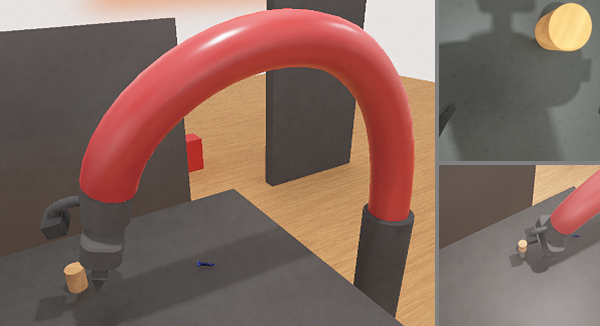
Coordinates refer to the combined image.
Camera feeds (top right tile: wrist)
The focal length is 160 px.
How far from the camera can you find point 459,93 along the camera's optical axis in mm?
137

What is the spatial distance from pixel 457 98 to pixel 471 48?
4.3 centimetres

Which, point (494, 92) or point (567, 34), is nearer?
point (567, 34)

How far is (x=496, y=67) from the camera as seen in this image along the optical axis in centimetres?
13.7

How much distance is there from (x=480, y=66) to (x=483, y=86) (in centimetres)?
1.7

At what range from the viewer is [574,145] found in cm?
16.4

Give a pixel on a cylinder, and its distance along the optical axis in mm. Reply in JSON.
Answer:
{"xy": [564, 28], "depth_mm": 102}

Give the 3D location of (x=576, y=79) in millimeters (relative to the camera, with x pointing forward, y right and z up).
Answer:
(150, 53, 1)

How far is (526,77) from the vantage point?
14.3cm

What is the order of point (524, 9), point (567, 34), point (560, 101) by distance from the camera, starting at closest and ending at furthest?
1. point (567, 34)
2. point (524, 9)
3. point (560, 101)

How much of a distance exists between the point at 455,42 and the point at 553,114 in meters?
0.106

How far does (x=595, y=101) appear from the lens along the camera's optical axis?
158 millimetres

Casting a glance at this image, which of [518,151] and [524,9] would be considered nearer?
[524,9]

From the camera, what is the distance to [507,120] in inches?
5.84

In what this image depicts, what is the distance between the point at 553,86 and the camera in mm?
148

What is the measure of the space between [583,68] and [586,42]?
2.2cm

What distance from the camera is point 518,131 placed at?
152 mm

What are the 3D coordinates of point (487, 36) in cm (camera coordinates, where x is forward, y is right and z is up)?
(13.1, -2.6, 3.5)
